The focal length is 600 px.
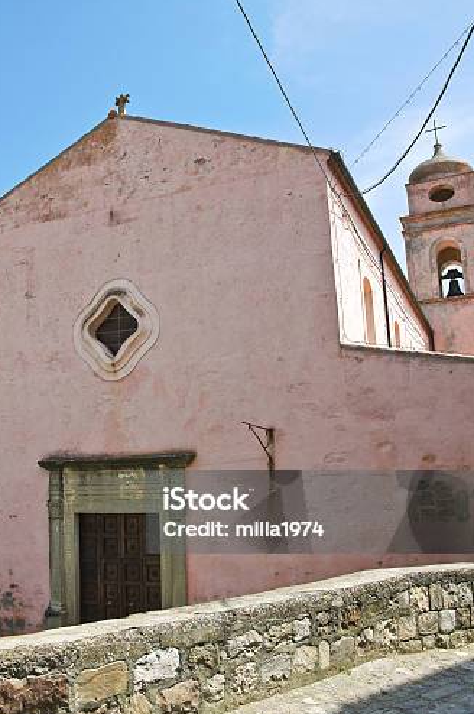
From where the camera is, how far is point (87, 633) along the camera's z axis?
2.85m

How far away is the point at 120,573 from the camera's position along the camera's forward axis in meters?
7.91

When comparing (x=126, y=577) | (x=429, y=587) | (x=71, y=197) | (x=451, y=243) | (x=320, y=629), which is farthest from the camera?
(x=451, y=243)

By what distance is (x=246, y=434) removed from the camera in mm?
7456

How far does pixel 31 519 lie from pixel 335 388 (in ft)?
15.3

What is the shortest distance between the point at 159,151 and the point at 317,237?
2.90m

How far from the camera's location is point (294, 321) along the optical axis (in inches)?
298

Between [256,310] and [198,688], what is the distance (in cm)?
522

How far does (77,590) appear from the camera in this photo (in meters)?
7.90

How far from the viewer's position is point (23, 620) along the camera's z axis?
319 inches

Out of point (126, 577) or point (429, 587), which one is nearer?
point (429, 587)

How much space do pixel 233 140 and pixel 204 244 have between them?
154cm

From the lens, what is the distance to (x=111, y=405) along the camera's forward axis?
833cm

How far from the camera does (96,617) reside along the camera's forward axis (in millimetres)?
7867

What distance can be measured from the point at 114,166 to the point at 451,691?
8.00 m

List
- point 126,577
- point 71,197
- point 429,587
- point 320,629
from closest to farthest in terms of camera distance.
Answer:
point 320,629 → point 429,587 → point 126,577 → point 71,197

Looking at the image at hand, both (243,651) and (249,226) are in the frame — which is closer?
(243,651)

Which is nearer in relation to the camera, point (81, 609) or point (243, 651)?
point (243, 651)

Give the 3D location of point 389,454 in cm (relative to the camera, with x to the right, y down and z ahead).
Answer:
(170, 109, 675)

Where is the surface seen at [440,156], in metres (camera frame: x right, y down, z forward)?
(6.26, -6.18, 18.82)

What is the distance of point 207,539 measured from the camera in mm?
7398

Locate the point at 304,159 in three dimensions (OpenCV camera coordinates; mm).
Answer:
(878, -2590, 7937)

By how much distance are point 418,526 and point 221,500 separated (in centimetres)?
233
